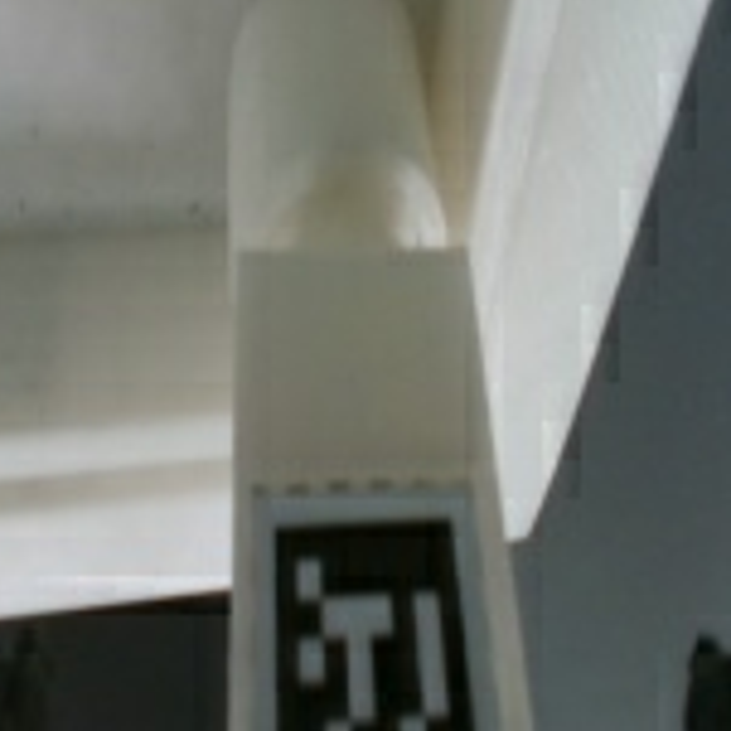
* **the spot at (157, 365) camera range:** 13.5 cm
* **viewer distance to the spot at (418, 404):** 9.7 cm
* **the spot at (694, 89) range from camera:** 15.3 cm
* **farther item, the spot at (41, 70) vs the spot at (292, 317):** the spot at (41, 70)
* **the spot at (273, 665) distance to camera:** 8.4 cm
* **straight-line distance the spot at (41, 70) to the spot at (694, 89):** 12.2 cm
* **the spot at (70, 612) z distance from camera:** 21.0 cm
